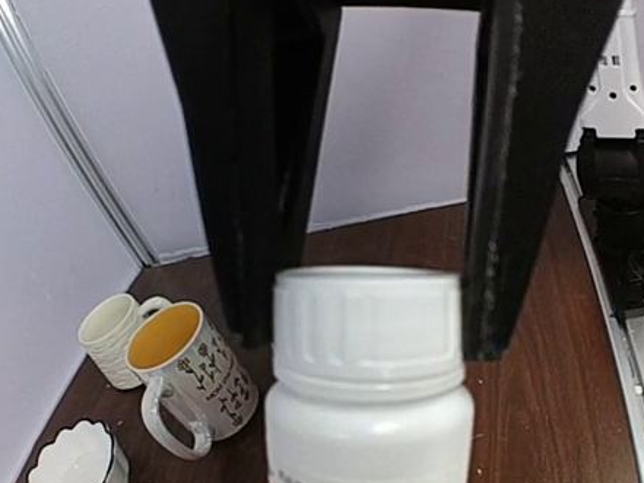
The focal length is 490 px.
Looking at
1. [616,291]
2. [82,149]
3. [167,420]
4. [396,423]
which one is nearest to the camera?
[396,423]

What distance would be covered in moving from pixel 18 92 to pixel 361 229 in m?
0.61

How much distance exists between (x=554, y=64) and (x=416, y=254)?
542mm

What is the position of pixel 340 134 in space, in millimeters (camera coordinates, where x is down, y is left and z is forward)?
(-148, -25, 671)

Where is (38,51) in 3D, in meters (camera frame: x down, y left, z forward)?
(-0.321, 0.476, 0.693)

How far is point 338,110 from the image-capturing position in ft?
2.13

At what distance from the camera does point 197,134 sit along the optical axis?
63 millimetres

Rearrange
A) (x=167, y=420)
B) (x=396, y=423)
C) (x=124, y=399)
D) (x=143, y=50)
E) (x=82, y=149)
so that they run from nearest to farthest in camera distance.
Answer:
(x=396, y=423) < (x=167, y=420) < (x=124, y=399) < (x=143, y=50) < (x=82, y=149)

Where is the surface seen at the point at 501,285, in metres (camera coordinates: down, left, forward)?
(0.005, -0.023, 0.060)

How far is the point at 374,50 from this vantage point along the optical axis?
59.2cm

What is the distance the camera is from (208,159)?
0.06 metres

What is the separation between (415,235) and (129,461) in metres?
0.44

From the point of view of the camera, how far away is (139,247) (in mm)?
878

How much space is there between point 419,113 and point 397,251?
189mm

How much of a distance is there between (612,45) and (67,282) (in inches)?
31.04

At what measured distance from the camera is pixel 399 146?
0.66 m

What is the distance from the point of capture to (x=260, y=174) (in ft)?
0.23

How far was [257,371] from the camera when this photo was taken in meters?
0.52

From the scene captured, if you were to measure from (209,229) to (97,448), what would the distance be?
0.54 meters

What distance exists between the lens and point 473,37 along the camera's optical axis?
0.55 m

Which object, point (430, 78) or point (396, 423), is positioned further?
point (430, 78)

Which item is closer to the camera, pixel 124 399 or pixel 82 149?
pixel 124 399
